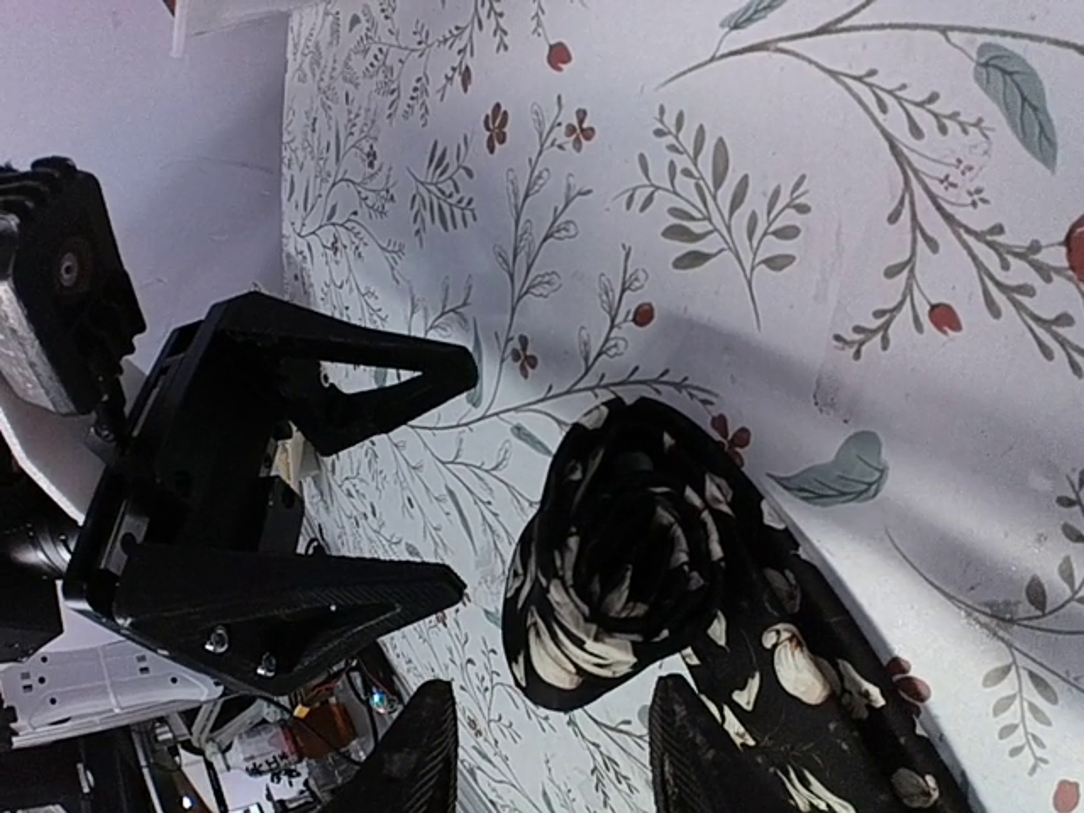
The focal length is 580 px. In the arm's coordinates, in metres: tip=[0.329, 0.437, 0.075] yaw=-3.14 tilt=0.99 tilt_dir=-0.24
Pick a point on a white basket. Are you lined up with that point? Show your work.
White basket: at (197, 24)
Where the gripper would land if lowered vertically: (638, 655)
Offset right in the image ≈ -0.220 m
Offset up in the image ≈ 0.203 m
Image right, in the arm's axes = (cos(yaw), sin(yaw)) = (cos(-3.14), sin(-3.14)) = (-1.000, -0.002)
Image up, in the arm's axes = (-sin(yaw), cos(yaw)) = (0.002, -1.000)
Move = offset right × image right + offset up × image up = -0.220 × (-1.000, -0.002) + 0.203 × (0.002, -1.000) = (0.220, -0.203) m
Target = tip + move = (0.329, 0.437) + (0.220, -0.203) = (0.549, 0.234) m
Distance to move = √(0.220² + (-0.203)²) = 0.299 m
Lined up (within 0.02 m)? 0.299 ≥ 0.02, so no
